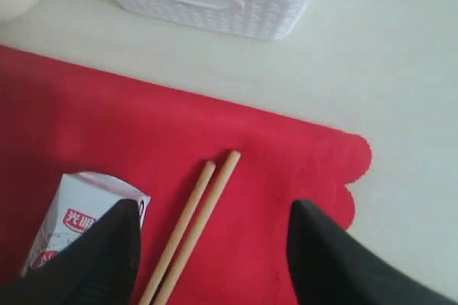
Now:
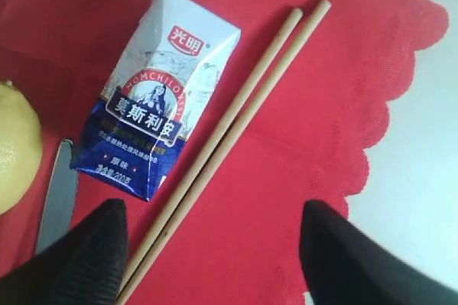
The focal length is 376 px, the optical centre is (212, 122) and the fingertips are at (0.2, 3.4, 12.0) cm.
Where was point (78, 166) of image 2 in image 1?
out of view
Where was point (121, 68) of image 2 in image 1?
[34, 248]
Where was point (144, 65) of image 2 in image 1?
[44, 247]
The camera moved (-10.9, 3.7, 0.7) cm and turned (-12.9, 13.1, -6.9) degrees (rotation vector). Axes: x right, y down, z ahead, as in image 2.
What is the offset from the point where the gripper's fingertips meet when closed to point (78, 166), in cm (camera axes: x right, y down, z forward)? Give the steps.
Match in image 1: out of view, so can't triangulate
Depth by eye ≈ 18.7 cm
Right of the camera = (x - centre x) × depth / focal length = (78 - 212) × 18.7 / 376 = -6.7 cm
Down from the camera = (y - centre y) × depth / focal length = (166 - 122) × 18.7 / 376 = 2.2 cm
Offset = (right, down, depth) - fingertips = (-6.7, 2.2, 18.7) - (0.2, 3.4, 12.0) = (-6.9, -1.2, 6.7) cm
Would closing now pinch that exact spot? no
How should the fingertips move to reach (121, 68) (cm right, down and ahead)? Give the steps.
Match in image 1: (34, 248)
Lens distortion: small
Without the rotation = (34, 248) rotated by (12.9, -13.1, 6.9) degrees = (-85, 141)
Shift in x = -85 - 121 = -206 px
Pixels from centre = -85 - 212 = -297 px
Depth = (focal length × move right - pixels from centre × move ahead) / shift = (376 × (-10.9) - (-297) × 0.7) / (-206) = (-4098.4 - (-207.9)) / (-206) = -3890.5 / (-206) = 18.9 cm
Right of the camera = (x - centre x) × depth / focal length = (121 - 212) × 18.9 / 376 = -4.6 cm
Down from the camera = (y - centre y) × depth / focal length = (68 - 122) × 18.9 / 376 = -2.7 cm
Offset = (right, down, depth) - fingertips = (-4.6, -2.7, 18.9) - (0.2, 3.4, 12.0) = (-4.8, -6.1, 6.9) cm
Would closing now pinch that exact spot? no
